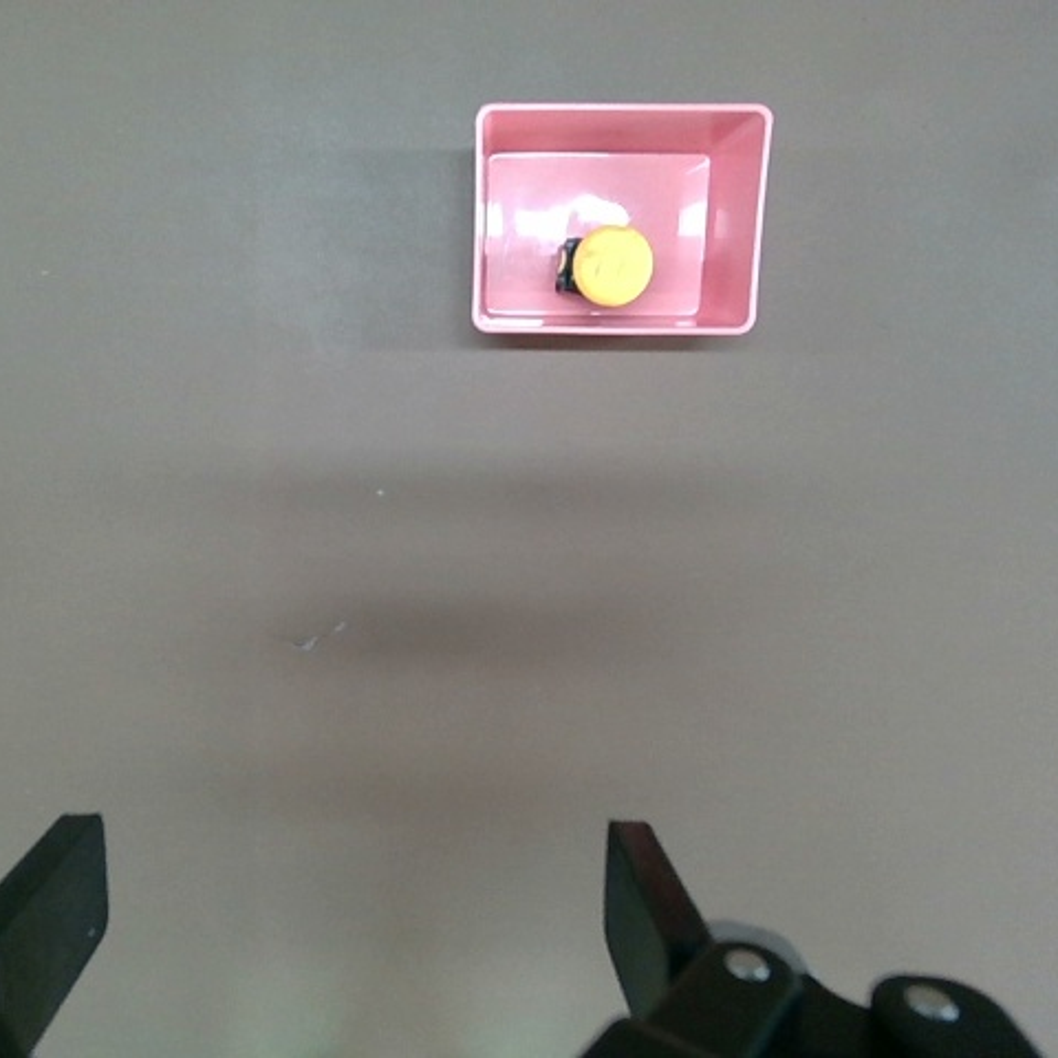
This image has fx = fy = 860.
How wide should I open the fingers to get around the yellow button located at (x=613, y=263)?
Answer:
Around 3.8 cm, I'd say.
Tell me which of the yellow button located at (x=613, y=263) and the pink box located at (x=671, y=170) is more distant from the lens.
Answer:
That's the pink box.
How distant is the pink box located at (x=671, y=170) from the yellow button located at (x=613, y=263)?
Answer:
It's about 11.1 cm.
